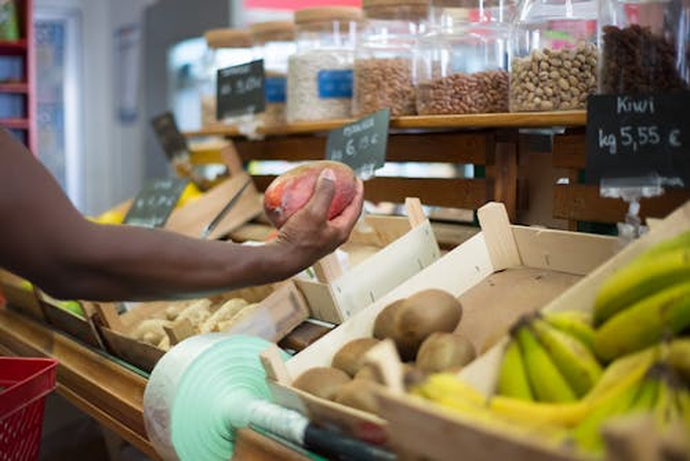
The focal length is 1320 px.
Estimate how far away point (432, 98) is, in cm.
190.6
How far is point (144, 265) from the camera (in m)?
1.384
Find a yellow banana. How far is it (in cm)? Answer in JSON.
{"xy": [494, 417], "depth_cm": 118.2}
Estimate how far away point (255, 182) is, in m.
2.476
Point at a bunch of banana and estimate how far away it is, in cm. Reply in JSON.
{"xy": [549, 359], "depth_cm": 123.5}
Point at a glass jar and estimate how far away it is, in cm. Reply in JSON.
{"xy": [322, 64], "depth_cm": 218.7}
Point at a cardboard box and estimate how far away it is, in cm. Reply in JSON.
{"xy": [478, 294], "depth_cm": 161.0}
